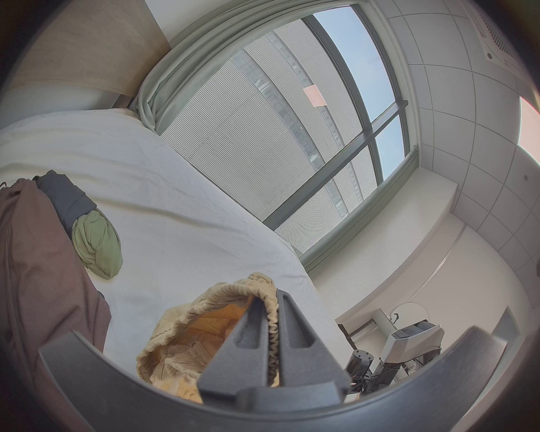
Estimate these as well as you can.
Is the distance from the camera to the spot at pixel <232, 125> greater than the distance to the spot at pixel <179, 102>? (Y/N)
Y.

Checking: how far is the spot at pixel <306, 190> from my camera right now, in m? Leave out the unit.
1.49

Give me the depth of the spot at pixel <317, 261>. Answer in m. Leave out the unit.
1.97

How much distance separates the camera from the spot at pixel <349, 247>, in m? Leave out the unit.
1.97

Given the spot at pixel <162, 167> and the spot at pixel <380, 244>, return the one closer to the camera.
spot at pixel <162, 167>

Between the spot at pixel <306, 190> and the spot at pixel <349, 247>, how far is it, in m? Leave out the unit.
1.19

